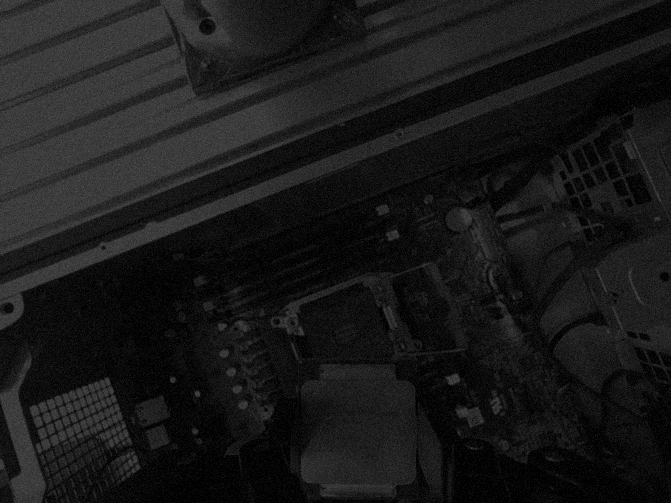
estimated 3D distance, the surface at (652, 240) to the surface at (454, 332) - 14.0 cm
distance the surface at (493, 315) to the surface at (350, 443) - 20.5 cm
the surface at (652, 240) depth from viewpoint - 24.1 cm
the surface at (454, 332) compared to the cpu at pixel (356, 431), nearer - the cpu at pixel (356, 431)
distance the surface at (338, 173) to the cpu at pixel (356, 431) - 13.6 cm
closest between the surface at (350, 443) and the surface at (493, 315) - the surface at (350, 443)
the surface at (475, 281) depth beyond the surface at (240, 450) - 21.1 cm
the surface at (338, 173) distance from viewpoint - 23.2 cm
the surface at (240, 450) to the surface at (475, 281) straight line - 25.3 cm
